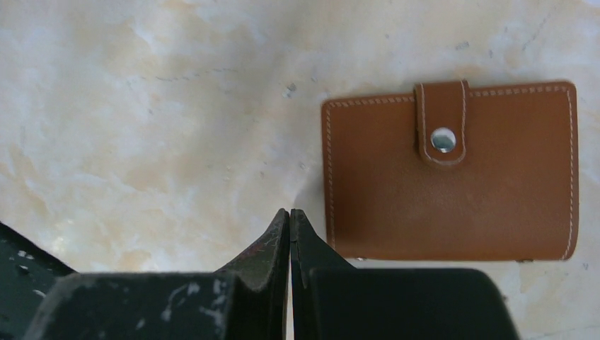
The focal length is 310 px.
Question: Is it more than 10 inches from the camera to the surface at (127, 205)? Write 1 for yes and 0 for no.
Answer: 0

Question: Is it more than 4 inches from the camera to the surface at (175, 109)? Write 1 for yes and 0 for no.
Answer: 1

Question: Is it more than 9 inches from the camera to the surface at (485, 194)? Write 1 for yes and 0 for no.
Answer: 0

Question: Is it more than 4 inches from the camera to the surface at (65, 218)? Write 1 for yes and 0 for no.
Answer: 1

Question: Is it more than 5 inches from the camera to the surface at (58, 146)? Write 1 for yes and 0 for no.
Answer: 1

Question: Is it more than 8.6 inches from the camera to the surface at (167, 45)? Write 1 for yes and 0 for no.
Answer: 0

